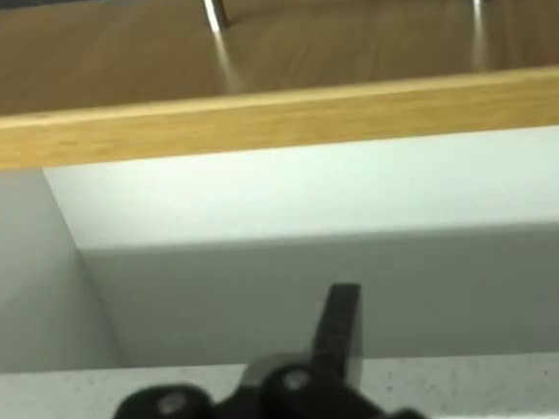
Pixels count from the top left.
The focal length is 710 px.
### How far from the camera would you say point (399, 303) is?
Approximately 0.39 m.

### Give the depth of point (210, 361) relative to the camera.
Around 0.44 m.

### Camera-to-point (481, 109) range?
It's roughly 0.19 m from the lens.

